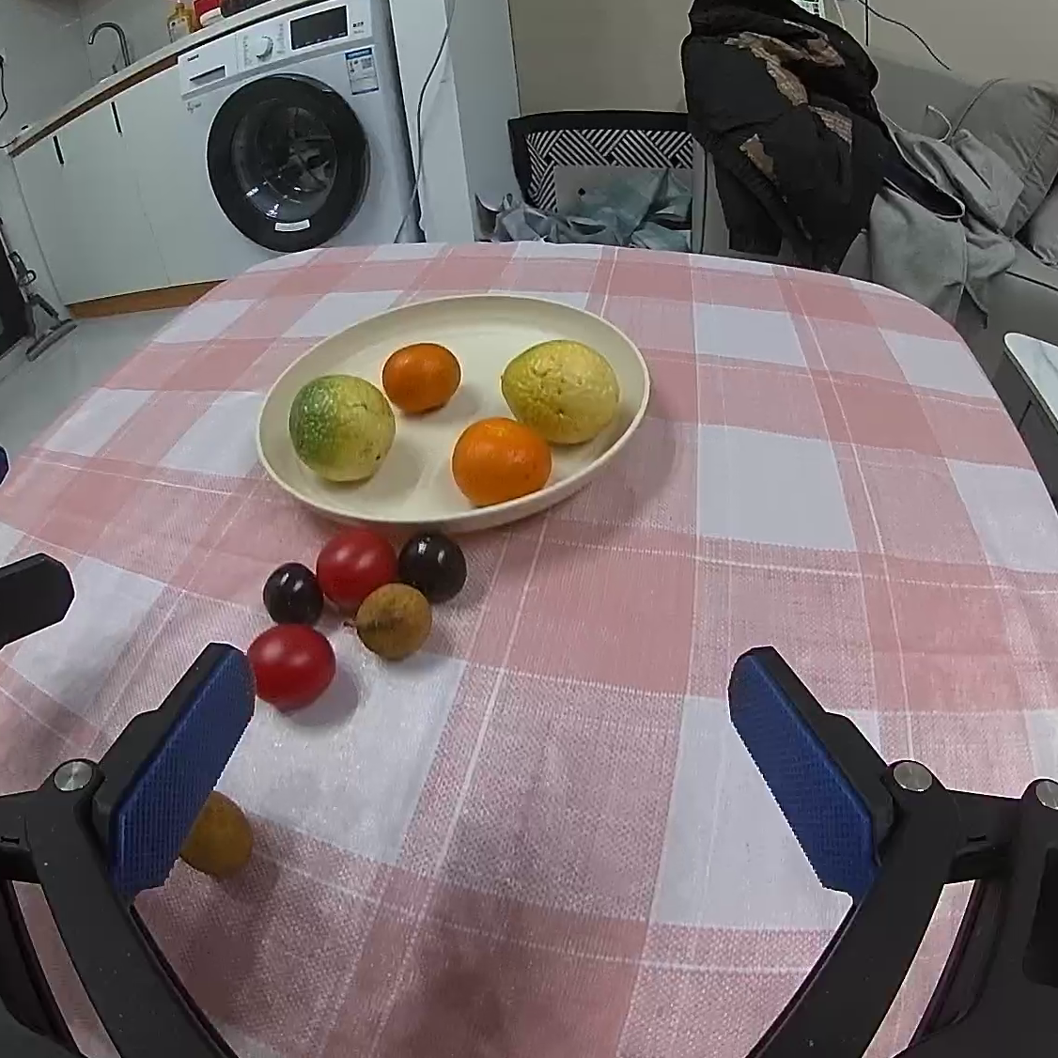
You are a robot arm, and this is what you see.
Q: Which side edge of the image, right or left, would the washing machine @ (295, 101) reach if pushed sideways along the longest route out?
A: right
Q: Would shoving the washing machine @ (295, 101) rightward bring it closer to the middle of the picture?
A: yes
